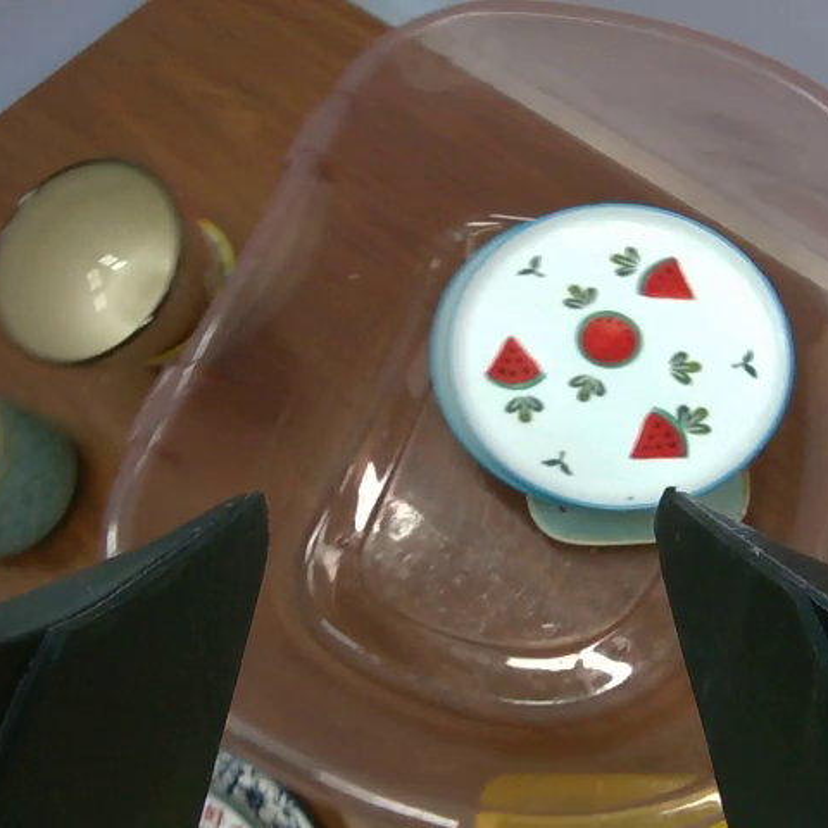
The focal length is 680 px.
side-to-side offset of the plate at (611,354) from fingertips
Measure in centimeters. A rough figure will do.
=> right: 9
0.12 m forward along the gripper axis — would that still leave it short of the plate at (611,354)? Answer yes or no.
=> yes
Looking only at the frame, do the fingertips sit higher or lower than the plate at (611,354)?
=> lower
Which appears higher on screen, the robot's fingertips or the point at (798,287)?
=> the point at (798,287)
